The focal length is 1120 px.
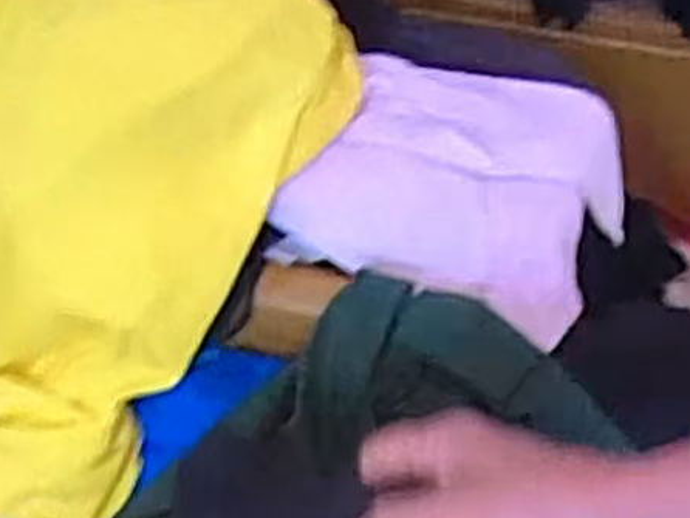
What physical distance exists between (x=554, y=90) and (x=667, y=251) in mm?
663

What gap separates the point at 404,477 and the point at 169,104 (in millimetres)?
367

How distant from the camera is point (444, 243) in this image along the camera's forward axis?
79.9 cm

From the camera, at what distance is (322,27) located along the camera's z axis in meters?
0.79

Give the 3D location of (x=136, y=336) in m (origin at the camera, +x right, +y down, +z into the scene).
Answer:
(-0.136, 0.050, 0.725)

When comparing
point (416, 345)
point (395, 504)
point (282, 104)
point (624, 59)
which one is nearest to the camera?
point (395, 504)

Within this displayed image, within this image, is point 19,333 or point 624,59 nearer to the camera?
point 19,333

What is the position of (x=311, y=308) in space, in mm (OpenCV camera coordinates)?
(-23, 34, 766)

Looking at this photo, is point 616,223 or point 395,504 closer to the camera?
point 395,504

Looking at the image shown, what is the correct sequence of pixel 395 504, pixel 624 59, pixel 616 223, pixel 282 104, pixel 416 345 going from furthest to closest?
pixel 624 59, pixel 616 223, pixel 282 104, pixel 416 345, pixel 395 504

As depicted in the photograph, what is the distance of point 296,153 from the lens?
0.78 metres

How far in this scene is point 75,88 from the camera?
0.73 m

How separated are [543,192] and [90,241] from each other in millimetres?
315

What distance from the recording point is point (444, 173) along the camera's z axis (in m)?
0.77

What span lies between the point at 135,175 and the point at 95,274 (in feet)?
0.24

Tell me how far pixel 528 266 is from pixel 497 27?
0.56 meters

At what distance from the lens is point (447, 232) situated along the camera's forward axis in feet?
2.61

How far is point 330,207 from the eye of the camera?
0.77 meters

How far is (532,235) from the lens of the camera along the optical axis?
808 millimetres

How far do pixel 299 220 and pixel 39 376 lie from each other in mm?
209

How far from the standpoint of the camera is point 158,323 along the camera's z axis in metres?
0.73

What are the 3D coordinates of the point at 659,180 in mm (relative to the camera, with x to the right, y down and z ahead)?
(390, -98, 1395)
